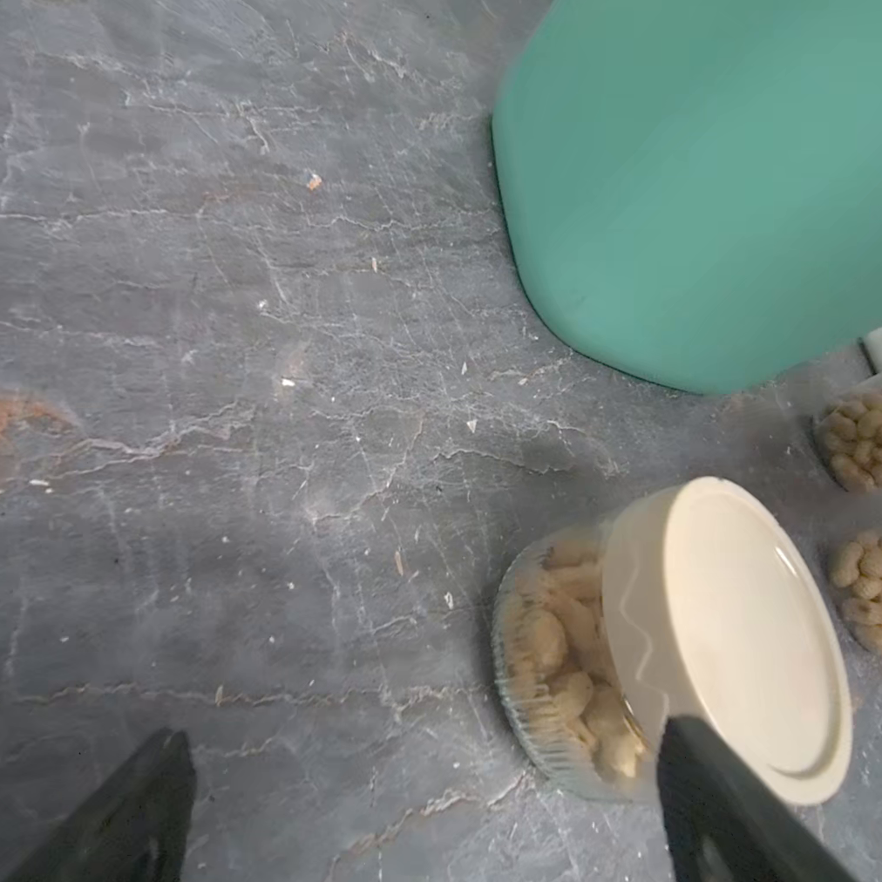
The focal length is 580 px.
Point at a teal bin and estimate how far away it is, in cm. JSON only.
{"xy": [762, 98], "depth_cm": 18.8}
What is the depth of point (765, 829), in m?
0.069
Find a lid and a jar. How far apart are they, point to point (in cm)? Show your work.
Lid: at (721, 629), depth ~ 14.6 cm
Jar: at (657, 614), depth ~ 14.1 cm
Difference across the image ~ 1.8 cm
Depth difference = 14.6 - 14.1 = 0.5 cm
Total distance = sqrt(difference across the image**2 + depth difference**2) = sqrt(1.8**2 + 0.5**2) = 1.9 cm
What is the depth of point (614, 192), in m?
0.234
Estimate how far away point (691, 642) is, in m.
0.139
